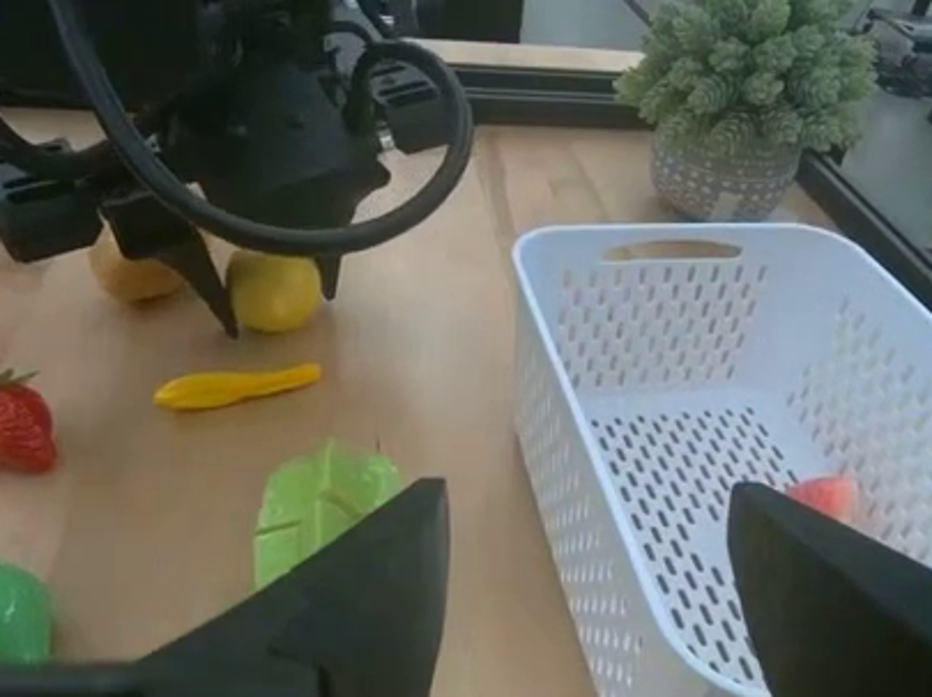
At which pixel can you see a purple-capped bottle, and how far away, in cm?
can't see any purple-capped bottle
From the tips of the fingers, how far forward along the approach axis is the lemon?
24.3cm
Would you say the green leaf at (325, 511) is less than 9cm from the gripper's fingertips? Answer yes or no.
no
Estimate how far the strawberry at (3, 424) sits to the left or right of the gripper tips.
19.7cm to the left
